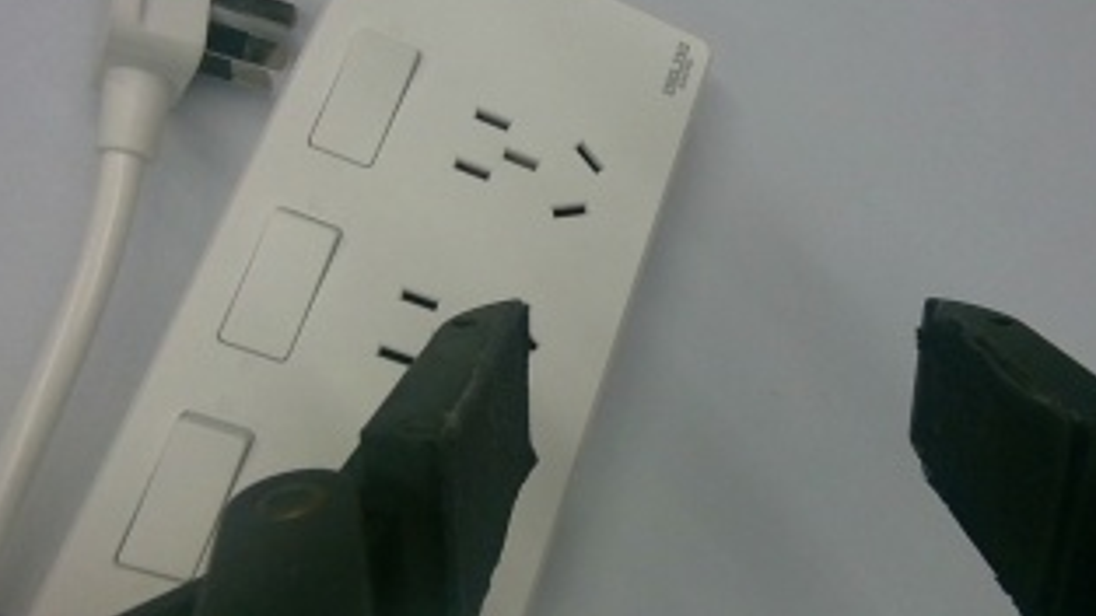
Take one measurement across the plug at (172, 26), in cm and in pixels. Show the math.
Real size ≈ 3.8 cm
Edge pixels: (109, 21), (280, 37)
Apparent size = √((280 - 109)² + (37 - 21)²) = 172 px
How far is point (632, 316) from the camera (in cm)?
19.7
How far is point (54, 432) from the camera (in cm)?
15.9
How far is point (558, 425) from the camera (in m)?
0.164
